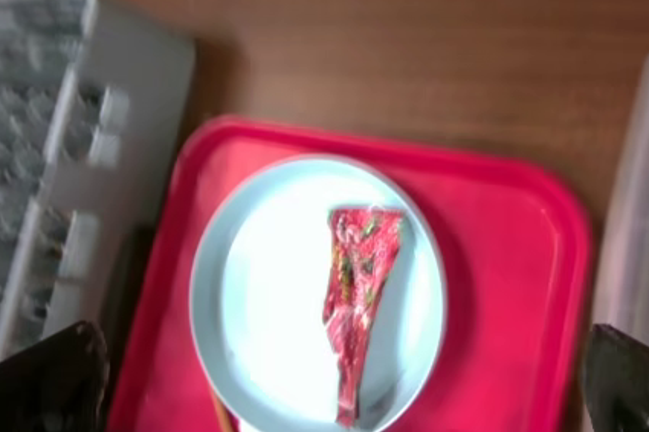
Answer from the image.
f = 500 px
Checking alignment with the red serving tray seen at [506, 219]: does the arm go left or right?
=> For the red serving tray seen at [506, 219], it's right.
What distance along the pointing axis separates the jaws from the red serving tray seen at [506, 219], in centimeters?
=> 19.0 centimeters.
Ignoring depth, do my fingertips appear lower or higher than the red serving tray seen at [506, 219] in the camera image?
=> In the camera image, the fingertips appear lower than the red serving tray seen at [506, 219].
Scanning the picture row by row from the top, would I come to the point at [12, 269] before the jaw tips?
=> Yes.
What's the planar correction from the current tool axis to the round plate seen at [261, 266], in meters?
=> The sideways and vertical offset from the gripper's axis to the round plate seen at [261, 266] is 0.060 meters to the left and 0.143 meters down.
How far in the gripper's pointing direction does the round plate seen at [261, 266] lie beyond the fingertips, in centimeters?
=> 22.1 centimeters forward.
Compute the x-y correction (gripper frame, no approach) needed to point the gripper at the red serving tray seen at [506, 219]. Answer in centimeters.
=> The alignment correction needed for the red serving tray seen at [506, 219] in the end effector's frame is 9.8 centimeters to the right and 8.4 centimeters down.
